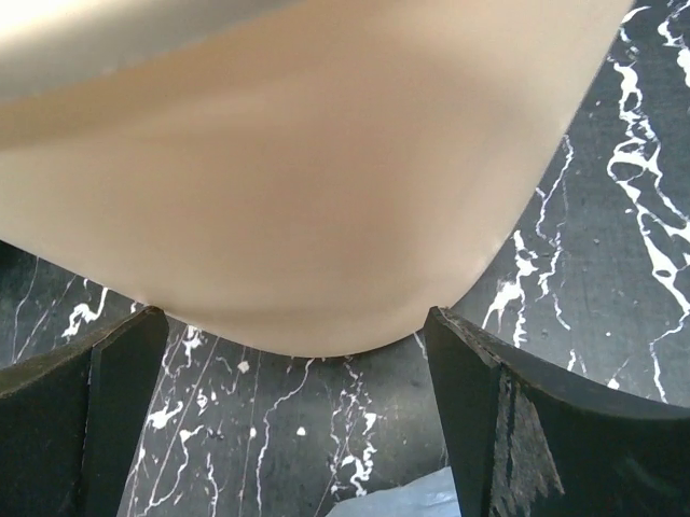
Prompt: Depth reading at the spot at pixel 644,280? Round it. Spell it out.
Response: Twenty-five centimetres.

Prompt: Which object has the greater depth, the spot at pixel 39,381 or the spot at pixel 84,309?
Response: The spot at pixel 84,309.

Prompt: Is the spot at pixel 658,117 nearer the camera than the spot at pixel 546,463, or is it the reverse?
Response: The spot at pixel 546,463.

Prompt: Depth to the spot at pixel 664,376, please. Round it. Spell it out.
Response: Twenty-three centimetres.

